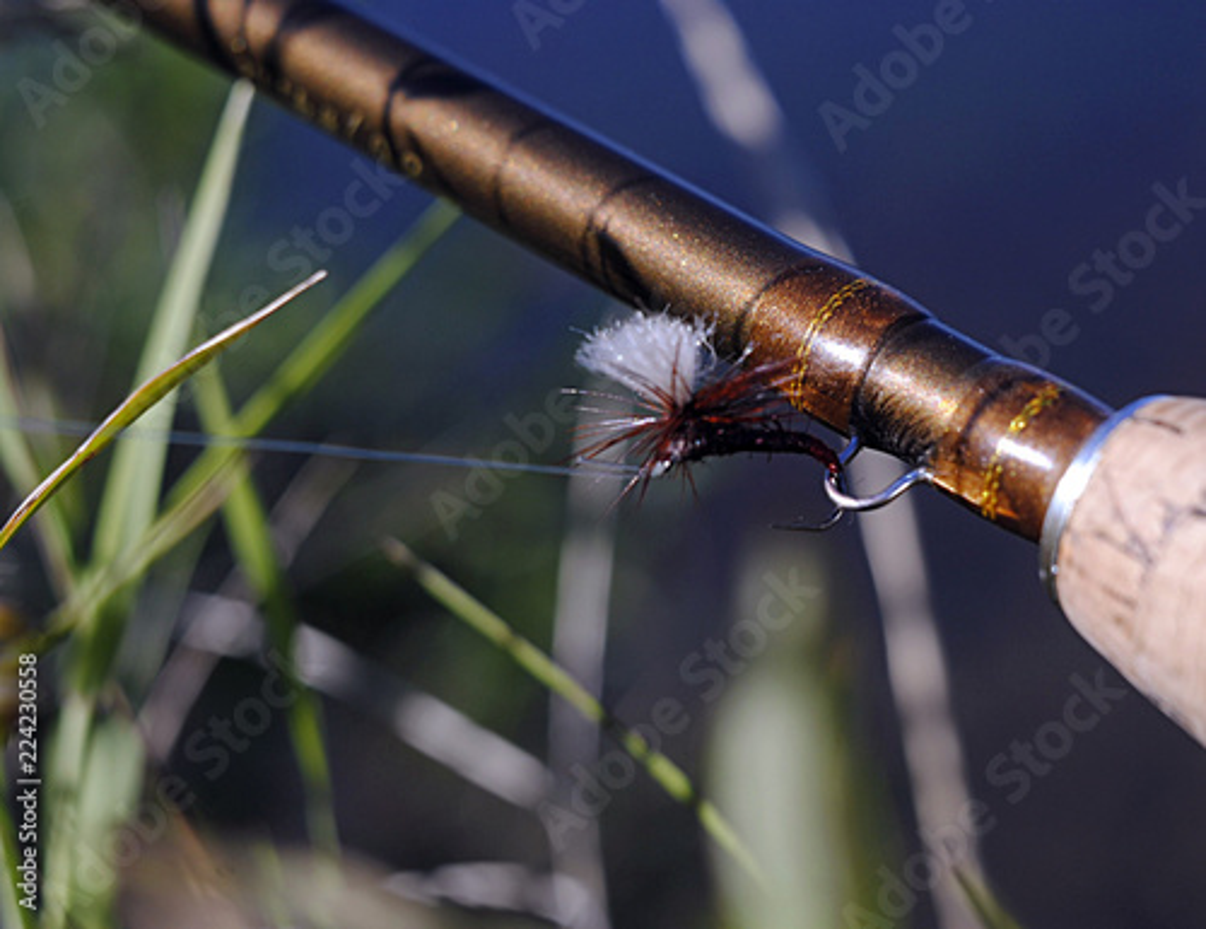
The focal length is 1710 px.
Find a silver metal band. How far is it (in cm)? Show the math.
Pixel: (1074, 493)
Opposite edges: (1043, 585), (1146, 396)
Apparent size = √((1146 − 1043)² + (585 − 396)²) = 215 px
True size ≈ 1.1 cm
Distance from the camera = focal length × true size / apparent size = 1710 × 1.1 / 215 = 8.7 cm
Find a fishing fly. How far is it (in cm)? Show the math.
Pixel: (691, 401)
Opposite edges: (577, 360), (842, 464)
Apparent size = √((842 − 577)² + (464 − 360)²) = 285 px
True size ≈ 1.6 cm
Distance from the camera = focal length × true size / apparent size = 1710 × 1.6 / 285 = 9.6 cm
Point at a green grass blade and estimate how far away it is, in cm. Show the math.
Pixel: (278, 621)
Opposite edges: (211, 370), (336, 852)
Apparent size = √((336 − 211)² + (852 − 370)²) = 498 px
True size ≈ 4.1 cm
Distance from the camera = focal length × true size / apparent size = 1710 × 4.1 / 498 = 14.1 cm
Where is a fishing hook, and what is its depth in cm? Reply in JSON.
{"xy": [852, 500], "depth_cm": 9.5}
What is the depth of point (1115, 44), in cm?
16.3
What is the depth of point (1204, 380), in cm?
15.5
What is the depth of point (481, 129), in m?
0.108
